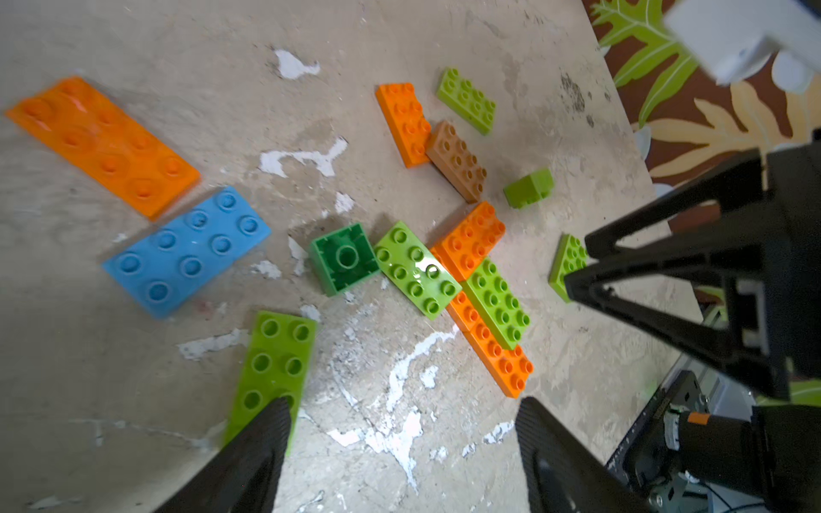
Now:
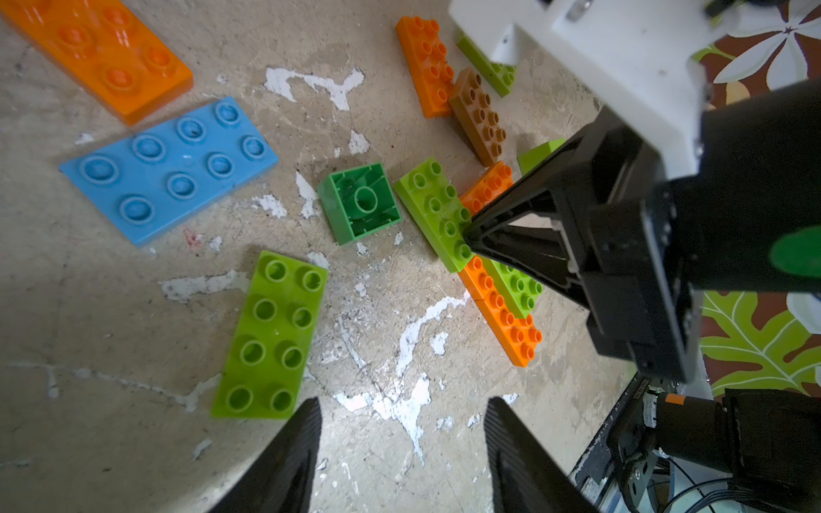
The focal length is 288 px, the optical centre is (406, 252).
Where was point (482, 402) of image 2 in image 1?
[476, 430]
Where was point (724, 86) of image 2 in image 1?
[727, 88]
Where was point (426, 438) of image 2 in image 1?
[420, 469]
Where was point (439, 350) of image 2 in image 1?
[429, 384]
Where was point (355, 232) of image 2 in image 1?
[338, 287]
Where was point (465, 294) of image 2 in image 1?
[453, 327]
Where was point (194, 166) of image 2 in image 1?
[201, 249]
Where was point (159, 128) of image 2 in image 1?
[174, 222]
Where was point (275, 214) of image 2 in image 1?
[271, 276]
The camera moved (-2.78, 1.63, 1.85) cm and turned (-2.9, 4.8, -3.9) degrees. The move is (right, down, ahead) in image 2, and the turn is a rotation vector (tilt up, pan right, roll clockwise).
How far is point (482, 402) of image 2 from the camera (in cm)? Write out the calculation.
Match in image 1: (476, 430)
Lens distortion: small, but non-square pixels can throw off triangulation
Depth by eye: about 20.2 cm
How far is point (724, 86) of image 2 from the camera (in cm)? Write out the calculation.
Match in image 1: (727, 88)
Lens distortion: small, but non-square pixels can throw off triangulation
Depth by eye: about 44.5 cm
